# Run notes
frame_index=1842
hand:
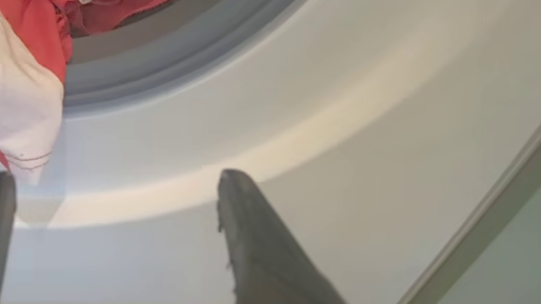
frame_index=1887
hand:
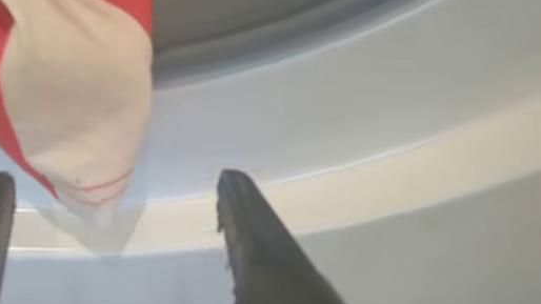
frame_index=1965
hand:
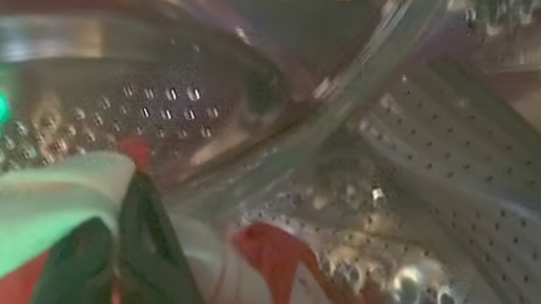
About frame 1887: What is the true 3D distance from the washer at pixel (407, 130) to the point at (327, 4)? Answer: Approximately 2.5 inches.
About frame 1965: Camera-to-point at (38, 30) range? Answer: Approximately 9.9 inches.
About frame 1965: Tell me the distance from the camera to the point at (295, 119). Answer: Approximately 13.1 inches.
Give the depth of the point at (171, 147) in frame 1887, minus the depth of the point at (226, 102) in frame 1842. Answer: -4.3 inches.
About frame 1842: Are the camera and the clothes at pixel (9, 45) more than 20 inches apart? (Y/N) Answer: N.
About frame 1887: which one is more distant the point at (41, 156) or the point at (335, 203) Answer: The point at (335, 203).
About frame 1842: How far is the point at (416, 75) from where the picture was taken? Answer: Approximately 11.6 inches.
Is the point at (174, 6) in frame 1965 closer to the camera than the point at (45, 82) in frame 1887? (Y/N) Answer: N.
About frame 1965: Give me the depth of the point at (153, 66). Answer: Approximately 11.5 inches.
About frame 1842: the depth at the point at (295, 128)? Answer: Approximately 12.4 inches.
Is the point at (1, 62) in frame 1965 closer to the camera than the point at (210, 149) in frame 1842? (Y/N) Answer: Y.
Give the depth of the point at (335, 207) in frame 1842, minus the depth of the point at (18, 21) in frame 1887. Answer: 9.8 inches.
